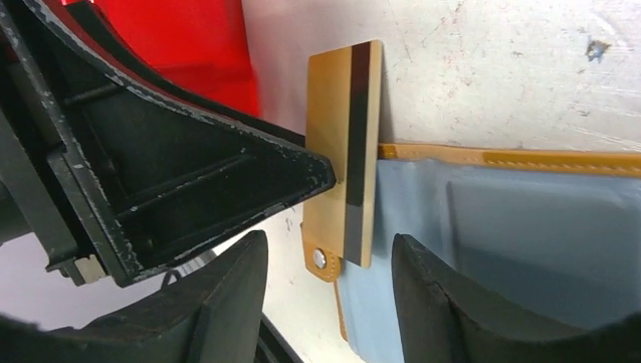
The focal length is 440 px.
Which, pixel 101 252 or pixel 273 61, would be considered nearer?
pixel 101 252

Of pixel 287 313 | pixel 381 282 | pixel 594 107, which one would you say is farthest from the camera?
pixel 287 313

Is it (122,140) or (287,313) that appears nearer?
(122,140)

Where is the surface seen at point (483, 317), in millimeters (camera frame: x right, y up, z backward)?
(29, -24, -74)

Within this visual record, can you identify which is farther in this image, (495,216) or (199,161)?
(199,161)

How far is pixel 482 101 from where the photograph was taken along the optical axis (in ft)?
0.409

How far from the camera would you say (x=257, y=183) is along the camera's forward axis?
16.6 cm

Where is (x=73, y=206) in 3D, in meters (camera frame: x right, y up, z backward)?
(-0.078, -0.008, -0.141)

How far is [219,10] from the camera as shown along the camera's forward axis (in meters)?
0.240

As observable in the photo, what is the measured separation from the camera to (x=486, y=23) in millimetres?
118

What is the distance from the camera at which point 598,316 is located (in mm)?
103

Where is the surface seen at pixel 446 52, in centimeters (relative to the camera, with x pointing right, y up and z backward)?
(3.9, 3.9, -13.2)

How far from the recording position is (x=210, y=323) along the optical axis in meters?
0.080

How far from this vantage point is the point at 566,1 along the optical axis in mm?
98

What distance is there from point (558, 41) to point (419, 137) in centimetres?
5.7

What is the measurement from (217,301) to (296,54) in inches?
5.93

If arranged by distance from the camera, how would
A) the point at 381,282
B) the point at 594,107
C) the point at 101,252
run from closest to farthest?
the point at 594,107, the point at 101,252, the point at 381,282

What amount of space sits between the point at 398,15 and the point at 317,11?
0.051m

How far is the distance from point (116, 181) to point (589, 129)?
0.143 meters

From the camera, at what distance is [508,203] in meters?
0.120

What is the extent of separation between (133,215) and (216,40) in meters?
0.128

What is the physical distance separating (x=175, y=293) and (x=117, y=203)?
0.224 feet

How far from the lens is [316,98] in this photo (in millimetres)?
189
